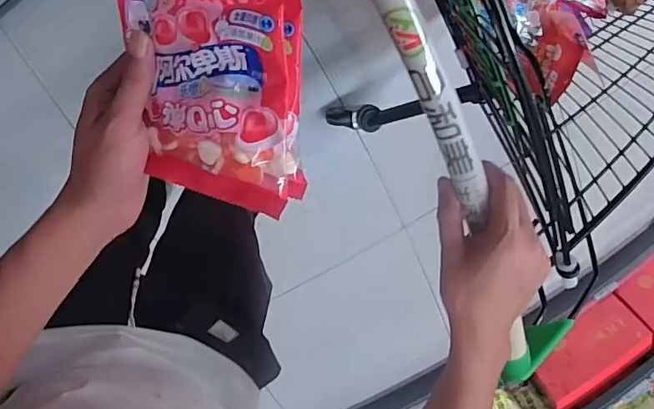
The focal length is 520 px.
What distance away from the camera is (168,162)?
309mm

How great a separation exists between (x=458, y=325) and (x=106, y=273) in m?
0.384

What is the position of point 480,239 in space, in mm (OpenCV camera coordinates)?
(117, 24, 374)

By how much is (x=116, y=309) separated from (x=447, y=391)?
35.6 centimetres

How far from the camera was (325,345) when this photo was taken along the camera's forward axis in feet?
4.852

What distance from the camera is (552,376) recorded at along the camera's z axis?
133.9 cm

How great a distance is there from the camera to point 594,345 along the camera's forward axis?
4.274 ft

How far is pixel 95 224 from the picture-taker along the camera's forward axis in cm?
29.8

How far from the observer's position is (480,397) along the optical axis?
1.255 feet

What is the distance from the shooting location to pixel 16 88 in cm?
105.0

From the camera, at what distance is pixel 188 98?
0.922ft

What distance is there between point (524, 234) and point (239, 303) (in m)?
0.344

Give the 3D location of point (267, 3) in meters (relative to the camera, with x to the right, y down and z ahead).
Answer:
(-0.024, -0.095, 0.230)

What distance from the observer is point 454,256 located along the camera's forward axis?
1.242 feet

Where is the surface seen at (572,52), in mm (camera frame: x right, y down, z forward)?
(415, -236, 741)
